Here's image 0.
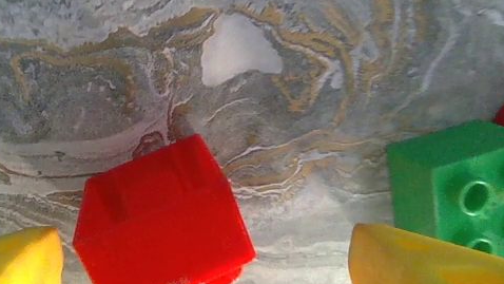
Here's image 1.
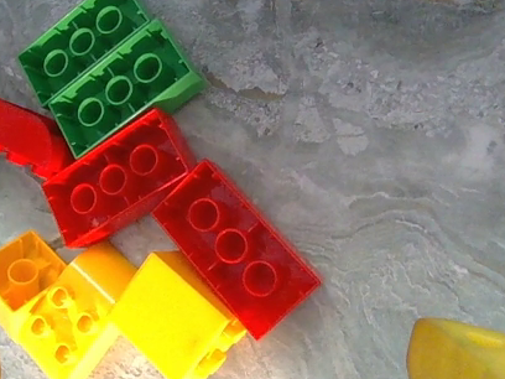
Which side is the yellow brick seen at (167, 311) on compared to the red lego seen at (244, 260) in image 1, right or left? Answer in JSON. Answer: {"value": "left"}
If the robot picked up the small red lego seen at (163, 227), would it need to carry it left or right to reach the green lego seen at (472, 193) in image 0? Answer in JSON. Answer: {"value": "right"}
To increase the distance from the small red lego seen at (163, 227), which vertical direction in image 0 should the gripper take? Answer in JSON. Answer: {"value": "down"}
